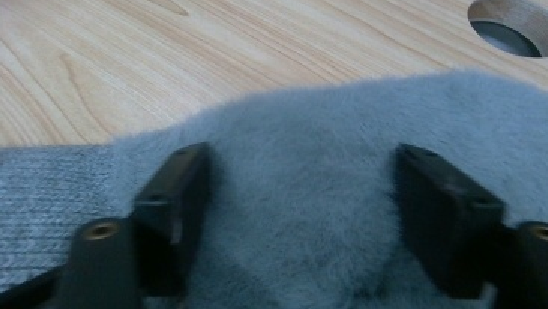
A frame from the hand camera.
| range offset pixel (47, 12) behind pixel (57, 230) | 2.9 inches |
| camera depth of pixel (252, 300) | 3.2 inches |
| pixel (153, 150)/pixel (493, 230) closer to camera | pixel (493, 230) |
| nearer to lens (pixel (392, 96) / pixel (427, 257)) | pixel (427, 257) |
